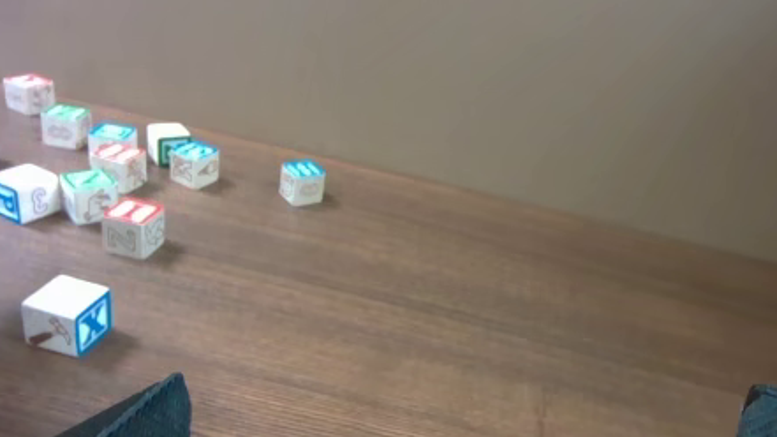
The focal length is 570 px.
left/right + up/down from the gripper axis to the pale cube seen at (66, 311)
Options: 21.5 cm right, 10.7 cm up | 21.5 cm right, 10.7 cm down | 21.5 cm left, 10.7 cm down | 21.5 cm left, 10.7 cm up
21.5 cm left, 10.7 cm down
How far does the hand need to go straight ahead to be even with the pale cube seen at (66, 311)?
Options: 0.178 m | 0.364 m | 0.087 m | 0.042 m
0.178 m
